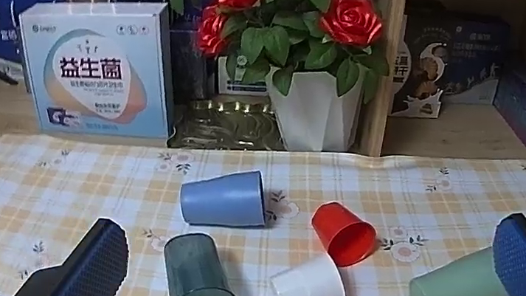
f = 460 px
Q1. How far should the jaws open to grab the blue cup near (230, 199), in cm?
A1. 6.5

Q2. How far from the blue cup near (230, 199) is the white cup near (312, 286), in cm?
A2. 16.6

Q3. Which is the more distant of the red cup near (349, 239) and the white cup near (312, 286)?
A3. red cup

